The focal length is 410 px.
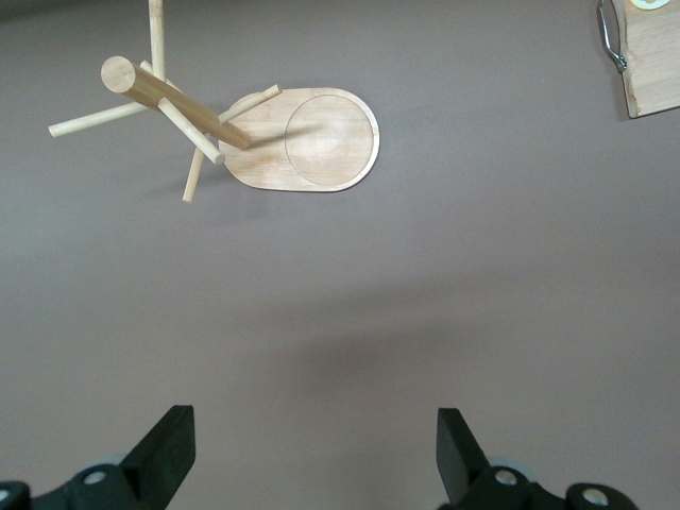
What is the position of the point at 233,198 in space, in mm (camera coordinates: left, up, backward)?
(152, 85, -568)

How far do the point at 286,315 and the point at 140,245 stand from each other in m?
0.23

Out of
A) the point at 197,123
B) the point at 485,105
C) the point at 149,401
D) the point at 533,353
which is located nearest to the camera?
the point at 197,123

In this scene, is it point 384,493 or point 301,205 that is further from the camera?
point 384,493

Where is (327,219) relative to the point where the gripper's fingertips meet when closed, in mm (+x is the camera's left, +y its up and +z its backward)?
(11, 117, -401)

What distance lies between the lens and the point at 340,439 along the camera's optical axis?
1.974 ft

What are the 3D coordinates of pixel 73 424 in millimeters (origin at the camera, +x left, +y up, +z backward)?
(411, -251, -622)

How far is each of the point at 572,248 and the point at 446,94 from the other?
0.27 metres

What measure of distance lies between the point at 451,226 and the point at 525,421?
0.30 m

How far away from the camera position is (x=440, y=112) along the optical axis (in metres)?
0.54

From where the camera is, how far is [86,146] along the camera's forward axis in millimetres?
569

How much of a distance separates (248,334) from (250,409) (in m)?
0.12

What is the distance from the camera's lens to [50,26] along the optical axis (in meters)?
0.55

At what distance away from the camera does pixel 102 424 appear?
619 millimetres

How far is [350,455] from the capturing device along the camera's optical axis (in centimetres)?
60.4

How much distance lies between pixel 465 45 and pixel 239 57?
29.7 cm

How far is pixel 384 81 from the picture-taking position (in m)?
0.54

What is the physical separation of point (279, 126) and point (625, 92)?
0.45 m

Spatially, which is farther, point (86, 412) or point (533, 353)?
point (86, 412)

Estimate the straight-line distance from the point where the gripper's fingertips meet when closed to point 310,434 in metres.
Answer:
0.48

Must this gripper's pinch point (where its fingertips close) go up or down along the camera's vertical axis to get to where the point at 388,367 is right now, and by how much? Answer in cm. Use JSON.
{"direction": "down", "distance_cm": 9.0}

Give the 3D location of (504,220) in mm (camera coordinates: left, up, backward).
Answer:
(-217, 53, -553)

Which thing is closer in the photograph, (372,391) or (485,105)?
(485,105)

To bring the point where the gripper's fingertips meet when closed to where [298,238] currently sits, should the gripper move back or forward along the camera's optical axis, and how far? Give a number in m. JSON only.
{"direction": "forward", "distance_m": 0.406}

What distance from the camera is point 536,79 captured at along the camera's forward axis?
52.9cm

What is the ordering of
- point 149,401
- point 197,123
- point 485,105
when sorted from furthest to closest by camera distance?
point 149,401 → point 485,105 → point 197,123

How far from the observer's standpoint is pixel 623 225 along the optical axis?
1.791 feet
